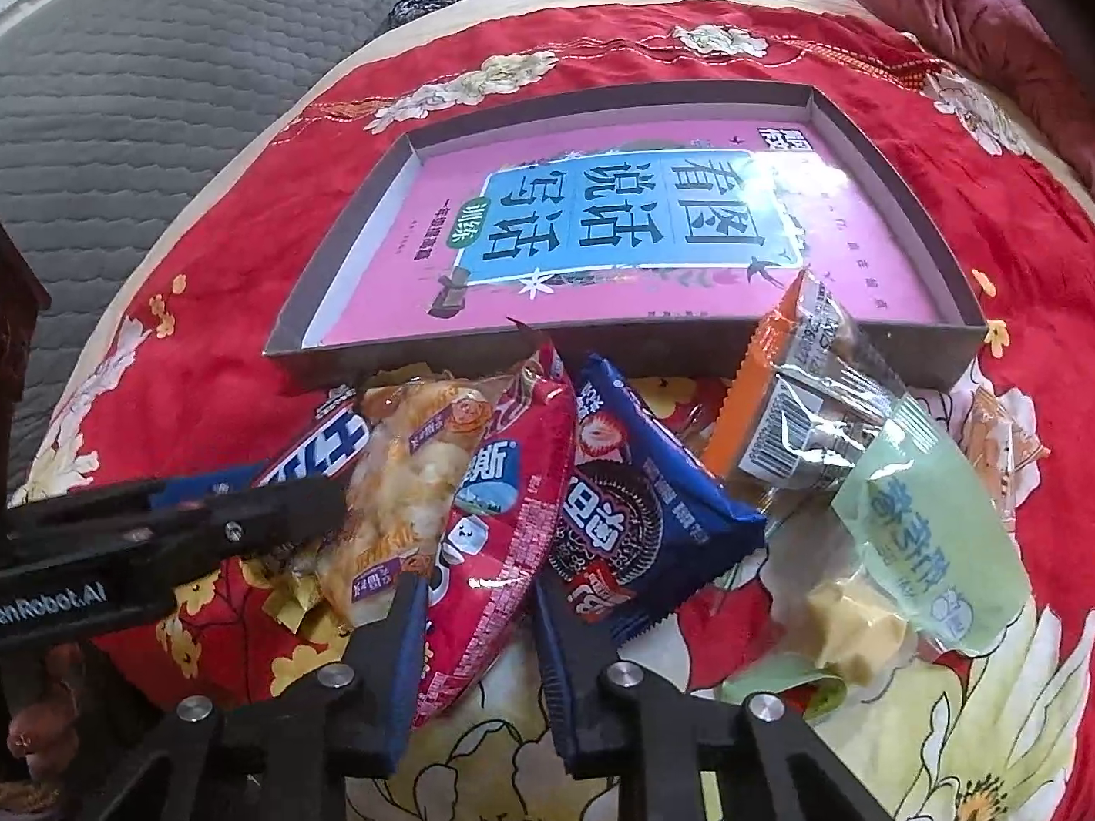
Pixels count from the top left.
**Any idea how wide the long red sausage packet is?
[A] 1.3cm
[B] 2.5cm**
B

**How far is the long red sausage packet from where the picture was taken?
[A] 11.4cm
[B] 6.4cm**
A

